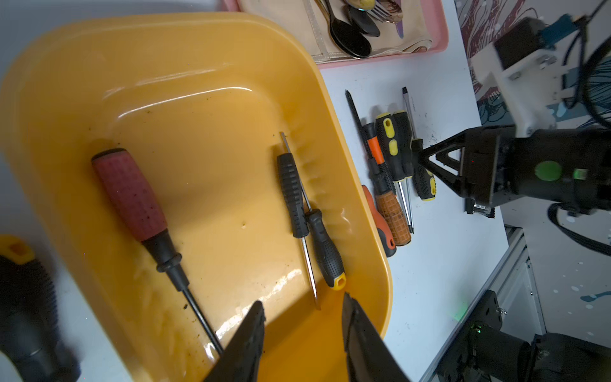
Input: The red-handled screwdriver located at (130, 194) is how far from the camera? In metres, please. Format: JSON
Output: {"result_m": 0.13}
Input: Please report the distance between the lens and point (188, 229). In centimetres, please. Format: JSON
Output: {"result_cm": 16}
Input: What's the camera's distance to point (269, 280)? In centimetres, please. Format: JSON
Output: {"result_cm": 19}
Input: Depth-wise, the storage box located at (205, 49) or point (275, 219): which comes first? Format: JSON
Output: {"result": "storage box located at (205, 49)"}
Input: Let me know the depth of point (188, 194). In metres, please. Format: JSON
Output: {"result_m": 0.16}
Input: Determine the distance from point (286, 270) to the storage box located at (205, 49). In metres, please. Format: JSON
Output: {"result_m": 0.17}
